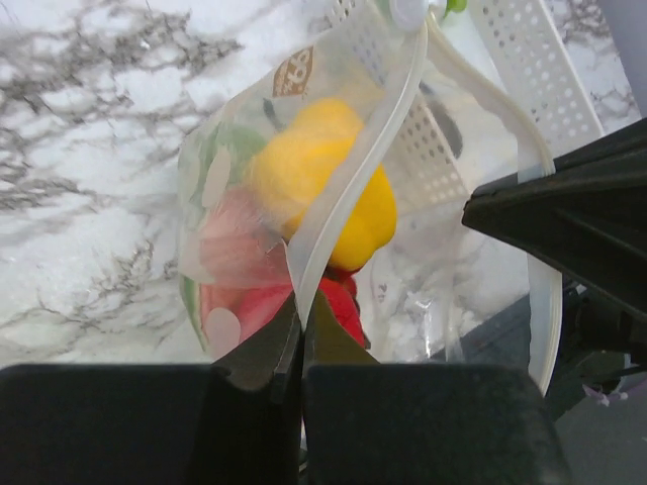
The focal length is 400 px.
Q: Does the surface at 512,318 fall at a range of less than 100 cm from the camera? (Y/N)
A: Y
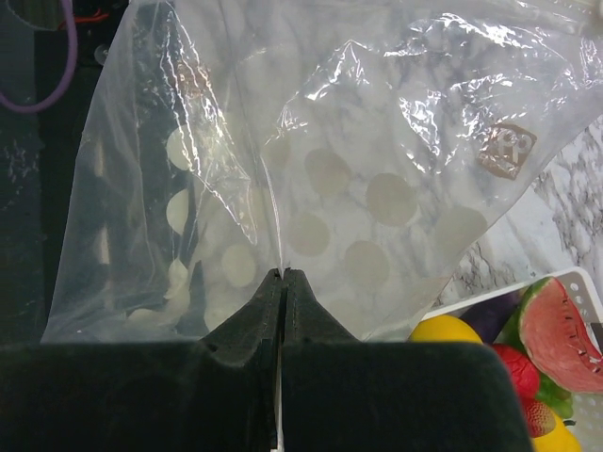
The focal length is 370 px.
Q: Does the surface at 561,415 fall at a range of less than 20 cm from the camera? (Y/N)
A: N
